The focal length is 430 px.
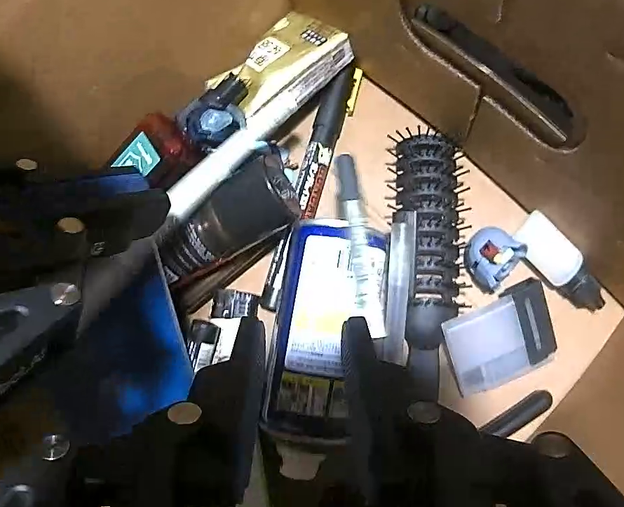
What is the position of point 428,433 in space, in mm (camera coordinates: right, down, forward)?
(22, 34, 75)

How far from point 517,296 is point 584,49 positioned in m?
0.113

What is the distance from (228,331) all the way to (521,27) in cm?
17.9

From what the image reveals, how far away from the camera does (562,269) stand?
0.182m

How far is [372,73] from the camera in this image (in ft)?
0.729

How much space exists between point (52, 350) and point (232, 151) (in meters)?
0.121

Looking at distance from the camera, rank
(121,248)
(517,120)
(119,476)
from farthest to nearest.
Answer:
(517,120)
(121,248)
(119,476)

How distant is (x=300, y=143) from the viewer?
0.230 meters

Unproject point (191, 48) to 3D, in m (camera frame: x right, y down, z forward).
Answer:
(-0.062, -0.105, 0.199)

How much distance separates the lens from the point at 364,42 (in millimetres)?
200

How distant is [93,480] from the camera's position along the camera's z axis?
62 mm

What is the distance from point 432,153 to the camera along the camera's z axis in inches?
8.24

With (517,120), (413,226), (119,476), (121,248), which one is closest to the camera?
(119,476)

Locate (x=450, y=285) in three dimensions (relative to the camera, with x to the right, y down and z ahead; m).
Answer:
(0.065, 0.016, 0.197)

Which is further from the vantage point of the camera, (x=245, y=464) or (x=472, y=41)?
(x=472, y=41)

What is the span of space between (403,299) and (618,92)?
11.7 centimetres

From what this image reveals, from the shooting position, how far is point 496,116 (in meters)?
0.165

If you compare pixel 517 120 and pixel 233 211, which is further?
pixel 233 211

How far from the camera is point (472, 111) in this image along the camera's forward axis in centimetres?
17.7

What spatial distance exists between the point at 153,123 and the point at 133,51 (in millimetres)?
38

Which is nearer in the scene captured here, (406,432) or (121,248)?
(406,432)

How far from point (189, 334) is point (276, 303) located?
47 millimetres

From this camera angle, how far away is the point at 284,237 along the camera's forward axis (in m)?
0.210
